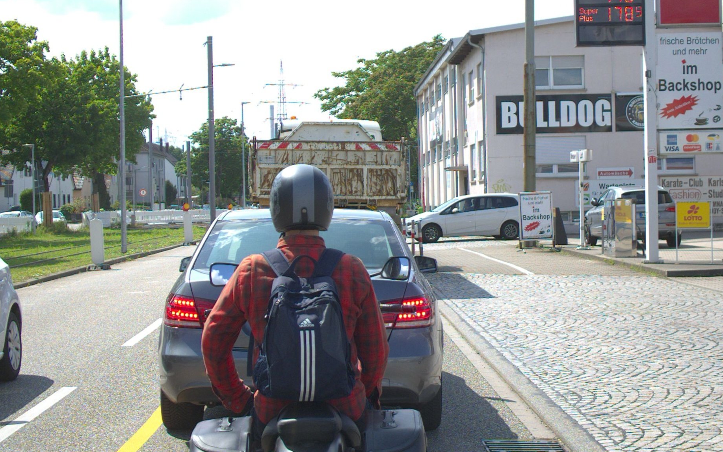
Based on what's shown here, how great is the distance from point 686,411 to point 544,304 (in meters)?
9.09

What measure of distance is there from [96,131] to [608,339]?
6221cm

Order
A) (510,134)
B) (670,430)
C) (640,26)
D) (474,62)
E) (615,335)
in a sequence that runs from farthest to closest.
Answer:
(474,62)
(510,134)
(640,26)
(615,335)
(670,430)

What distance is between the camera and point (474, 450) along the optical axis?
8433 millimetres

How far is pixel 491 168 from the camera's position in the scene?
5272cm

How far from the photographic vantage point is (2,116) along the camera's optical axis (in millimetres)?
59713

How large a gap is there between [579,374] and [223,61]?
59.9 metres

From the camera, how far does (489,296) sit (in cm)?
2058

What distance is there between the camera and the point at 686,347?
13.2 meters

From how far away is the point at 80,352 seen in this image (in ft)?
44.5

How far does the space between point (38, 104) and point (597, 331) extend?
48.8 metres

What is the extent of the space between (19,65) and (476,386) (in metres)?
53.4

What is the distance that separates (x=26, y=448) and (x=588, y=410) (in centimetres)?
393

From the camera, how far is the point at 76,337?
49.9 ft

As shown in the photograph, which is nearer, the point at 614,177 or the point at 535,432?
the point at 535,432

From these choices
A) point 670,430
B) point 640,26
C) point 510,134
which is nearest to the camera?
point 670,430

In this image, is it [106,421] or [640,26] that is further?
[640,26]

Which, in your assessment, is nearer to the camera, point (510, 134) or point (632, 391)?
point (632, 391)

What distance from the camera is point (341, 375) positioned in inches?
179

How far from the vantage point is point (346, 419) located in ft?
15.7

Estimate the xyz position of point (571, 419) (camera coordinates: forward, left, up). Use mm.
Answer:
(9426, -1462, -1338)

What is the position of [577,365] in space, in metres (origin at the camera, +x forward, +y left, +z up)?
(12.12, -1.94, -1.24)

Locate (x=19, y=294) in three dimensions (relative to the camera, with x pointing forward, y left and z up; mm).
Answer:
(11463, 2902, -580)
